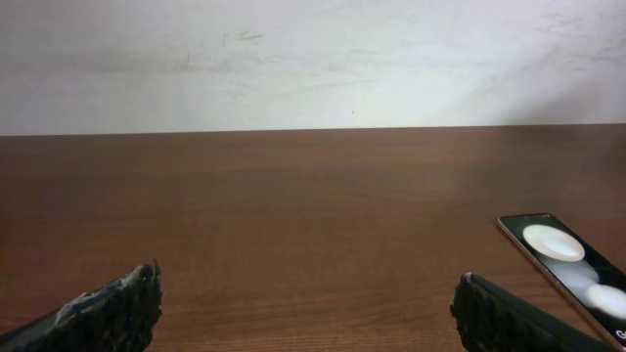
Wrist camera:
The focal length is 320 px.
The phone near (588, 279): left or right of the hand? right
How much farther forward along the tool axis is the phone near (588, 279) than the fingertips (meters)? 0.158 m
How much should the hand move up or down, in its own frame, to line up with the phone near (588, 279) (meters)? down: 0.150 m
